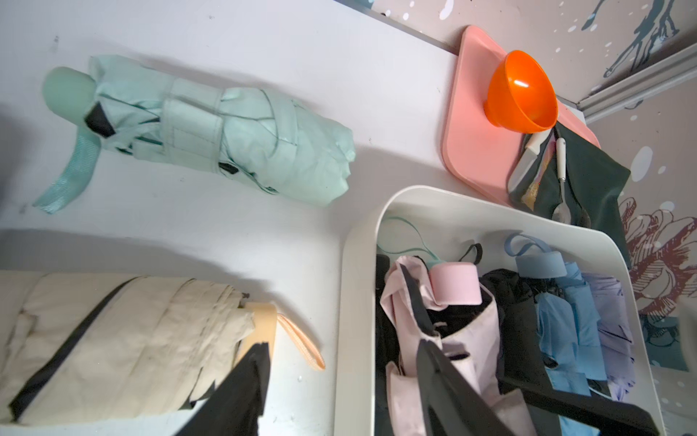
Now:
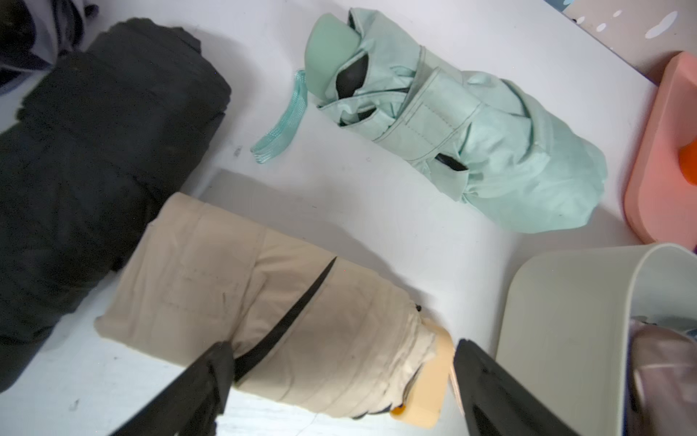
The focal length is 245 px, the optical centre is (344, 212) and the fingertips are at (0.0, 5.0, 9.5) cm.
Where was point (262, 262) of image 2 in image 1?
[29, 308]
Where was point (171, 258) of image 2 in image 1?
out of view
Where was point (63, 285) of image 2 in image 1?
out of view
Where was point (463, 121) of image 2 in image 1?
[213, 134]
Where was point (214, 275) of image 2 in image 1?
out of view
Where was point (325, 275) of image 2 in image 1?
[108, 300]
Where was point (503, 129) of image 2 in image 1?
[251, 133]
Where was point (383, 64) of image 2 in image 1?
[122, 103]
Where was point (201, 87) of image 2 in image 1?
out of view
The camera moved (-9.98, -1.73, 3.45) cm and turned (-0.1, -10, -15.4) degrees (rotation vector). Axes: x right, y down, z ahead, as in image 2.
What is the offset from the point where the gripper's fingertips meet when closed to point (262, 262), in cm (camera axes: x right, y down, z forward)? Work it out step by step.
Match in image 1: (29, 308)
Lens distortion: small
Corrected for the turn = (29, 308) rotated by (0.1, 10, 15.4) degrees = (112, 224)
Shift in x = 112 - 262 = -150 px
Pixels from centre = 112 - 344 = -232 px
Depth = (focal length * move right - pixels from centre * move ahead) / shift = (245 * (-9.98) - (-232) * 3.45) / (-150) = (-2445.1 - (-800.4)) / (-150) = -1644.7 / (-150) = 11.0 cm
Right of the camera = (x - centre x) * depth / focal length = (262 - 344) * 11.0 / 245 = -3.7 cm
Down from the camera = (y - centre y) * depth / focal length = (262 - 212) * 11.0 / 245 = 2.2 cm
Offset = (right, down, depth) - fingertips = (-3.7, 2.2, 11.0) - (0.0, 5.0, 9.5) = (-3.7, -2.8, 1.5) cm
Between the fingers? no
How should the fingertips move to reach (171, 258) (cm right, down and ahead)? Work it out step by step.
Match in image 1: out of view, so can't triangulate
Estimated depth: about 10.0 cm
Right of the camera: about -7.1 cm
Down from the camera: about 1.7 cm
Offset = (right, down, depth) - fingertips = (-7.1, 1.7, 10.0) - (0.0, 5.0, 9.5) = (-7.1, -3.3, 0.5) cm
Between the fingers? no
